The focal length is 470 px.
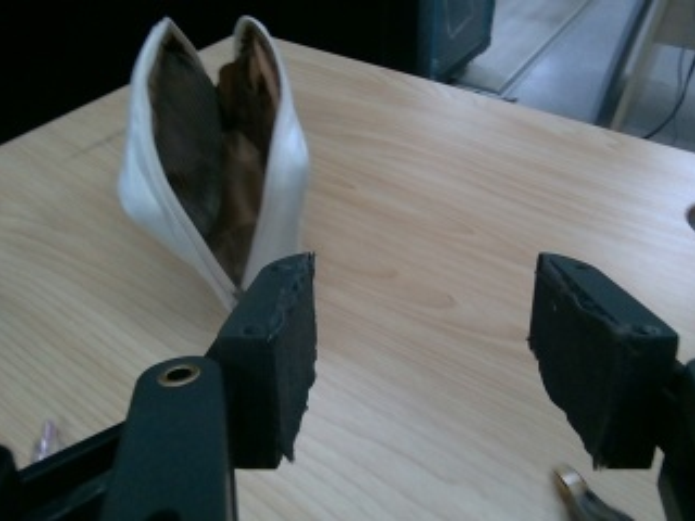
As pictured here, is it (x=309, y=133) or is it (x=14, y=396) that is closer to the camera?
(x=14, y=396)

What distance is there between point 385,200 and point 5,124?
2.856ft

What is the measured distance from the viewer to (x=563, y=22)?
2.158m

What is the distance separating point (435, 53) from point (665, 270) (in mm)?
1471

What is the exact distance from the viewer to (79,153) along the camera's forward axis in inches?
16.78

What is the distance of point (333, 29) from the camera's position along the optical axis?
4.384 feet

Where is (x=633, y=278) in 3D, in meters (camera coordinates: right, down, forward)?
(0.181, 0.012, 0.284)

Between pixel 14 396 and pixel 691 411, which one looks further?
pixel 14 396

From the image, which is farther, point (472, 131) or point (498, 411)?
point (472, 131)

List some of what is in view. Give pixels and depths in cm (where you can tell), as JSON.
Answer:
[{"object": "open pouch", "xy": [218, 163]}, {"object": "small clip", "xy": [578, 491], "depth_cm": 19.9}]

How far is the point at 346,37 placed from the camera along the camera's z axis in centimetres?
134.3

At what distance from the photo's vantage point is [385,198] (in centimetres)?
35.5

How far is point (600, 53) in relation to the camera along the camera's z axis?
1921 mm

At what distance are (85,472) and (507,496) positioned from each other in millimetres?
194

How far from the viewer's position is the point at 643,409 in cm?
6.6

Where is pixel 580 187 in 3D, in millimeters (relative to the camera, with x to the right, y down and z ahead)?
(179, -56, 348)

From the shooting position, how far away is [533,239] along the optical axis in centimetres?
31.4

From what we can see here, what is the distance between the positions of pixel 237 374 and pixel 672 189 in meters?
0.383
